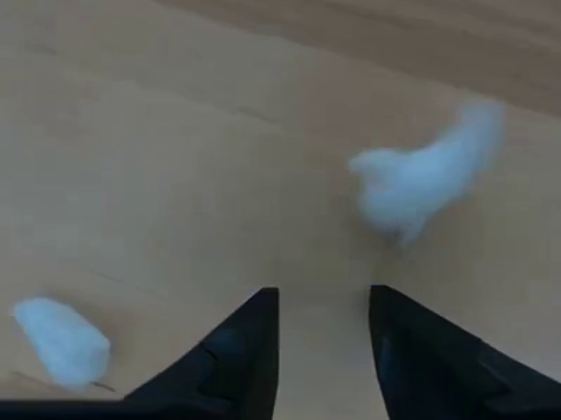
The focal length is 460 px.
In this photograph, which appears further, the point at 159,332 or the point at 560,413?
the point at 159,332

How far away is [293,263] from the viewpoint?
0.109 meters

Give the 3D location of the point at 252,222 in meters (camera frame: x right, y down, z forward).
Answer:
(-0.007, 0.003, 0.109)

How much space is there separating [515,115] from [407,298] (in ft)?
0.146

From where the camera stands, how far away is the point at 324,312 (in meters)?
0.110

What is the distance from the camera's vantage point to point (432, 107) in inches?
3.83

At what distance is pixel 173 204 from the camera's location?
11.1cm

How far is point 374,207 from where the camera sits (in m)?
0.103

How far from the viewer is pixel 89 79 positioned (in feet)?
0.358

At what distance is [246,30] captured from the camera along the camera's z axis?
101 mm

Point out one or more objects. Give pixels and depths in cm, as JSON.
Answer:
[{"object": "small white trinket", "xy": [422, 179], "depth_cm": 10.0}]

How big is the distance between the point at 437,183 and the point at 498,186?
0.013 meters

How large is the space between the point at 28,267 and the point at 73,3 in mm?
68

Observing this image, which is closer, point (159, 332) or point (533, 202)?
point (533, 202)

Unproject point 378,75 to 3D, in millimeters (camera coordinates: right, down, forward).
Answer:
(21, -29, 98)

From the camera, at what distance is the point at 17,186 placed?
0.117 meters

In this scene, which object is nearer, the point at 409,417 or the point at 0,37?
the point at 409,417
